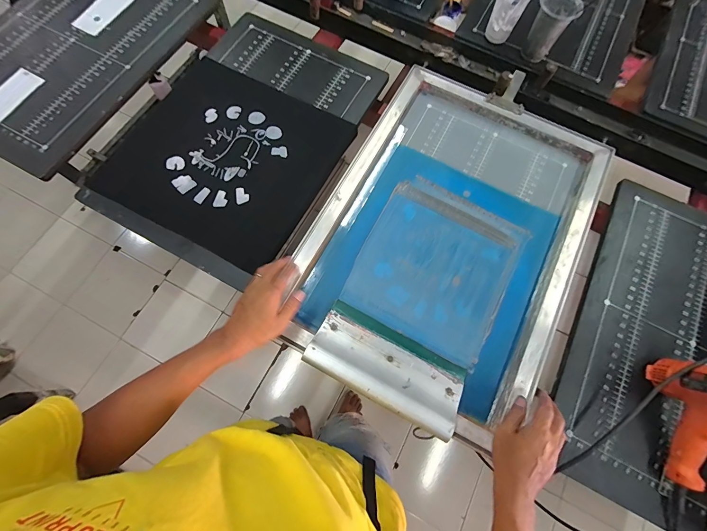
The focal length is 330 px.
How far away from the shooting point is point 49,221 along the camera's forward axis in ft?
5.54

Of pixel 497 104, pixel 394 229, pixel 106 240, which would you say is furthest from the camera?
pixel 106 240

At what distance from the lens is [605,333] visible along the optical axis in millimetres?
601

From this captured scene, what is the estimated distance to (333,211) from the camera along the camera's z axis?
627 millimetres

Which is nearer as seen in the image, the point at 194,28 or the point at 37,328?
the point at 194,28

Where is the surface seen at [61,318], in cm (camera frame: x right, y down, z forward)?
(-128.8, 23.3, 144.7)

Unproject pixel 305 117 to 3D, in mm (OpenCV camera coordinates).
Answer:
(-103, -321, 712)

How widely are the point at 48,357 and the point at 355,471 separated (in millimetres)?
1610

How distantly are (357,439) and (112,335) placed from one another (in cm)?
132.1

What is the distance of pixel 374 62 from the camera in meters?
0.88

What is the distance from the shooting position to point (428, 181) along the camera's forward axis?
0.69m

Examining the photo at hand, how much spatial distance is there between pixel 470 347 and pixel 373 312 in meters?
0.18

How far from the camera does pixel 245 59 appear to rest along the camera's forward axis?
0.78 metres

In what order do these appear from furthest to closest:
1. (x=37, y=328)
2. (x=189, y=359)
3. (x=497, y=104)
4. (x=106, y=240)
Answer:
(x=106, y=240), (x=37, y=328), (x=497, y=104), (x=189, y=359)

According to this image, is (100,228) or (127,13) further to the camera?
(100,228)

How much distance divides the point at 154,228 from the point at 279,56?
499mm

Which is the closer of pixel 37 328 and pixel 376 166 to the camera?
pixel 376 166

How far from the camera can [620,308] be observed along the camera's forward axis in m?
0.62

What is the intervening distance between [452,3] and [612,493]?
253.0cm

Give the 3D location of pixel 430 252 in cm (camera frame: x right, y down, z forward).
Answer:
(14.8, -2.5, 63.1)

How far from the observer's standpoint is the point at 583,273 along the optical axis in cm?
66.8

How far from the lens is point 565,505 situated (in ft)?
4.26

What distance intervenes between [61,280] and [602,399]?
208.1cm
